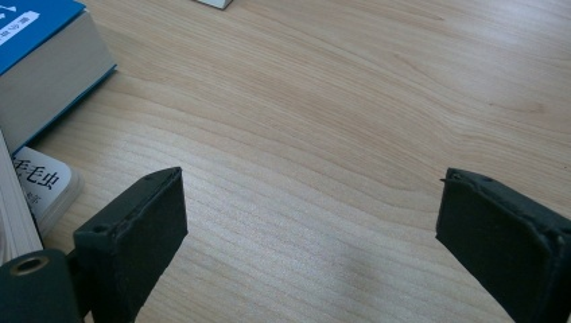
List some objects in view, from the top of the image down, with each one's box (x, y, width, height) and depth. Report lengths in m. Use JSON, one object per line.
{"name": "thick blue book", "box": [0, 0, 116, 153], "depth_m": 0.136}
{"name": "white paperback book", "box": [13, 147, 70, 90], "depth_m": 0.131}

